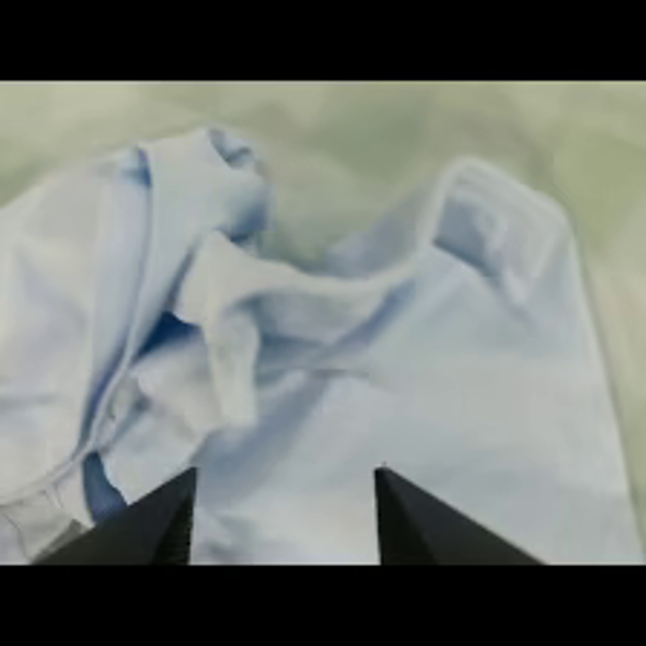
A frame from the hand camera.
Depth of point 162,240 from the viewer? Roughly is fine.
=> 8 in
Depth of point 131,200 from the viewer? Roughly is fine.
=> 8 in
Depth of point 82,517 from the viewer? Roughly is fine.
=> 12 in
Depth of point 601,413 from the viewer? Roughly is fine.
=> 10 in
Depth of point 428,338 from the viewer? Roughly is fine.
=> 10 in
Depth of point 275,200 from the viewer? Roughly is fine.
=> 10 in
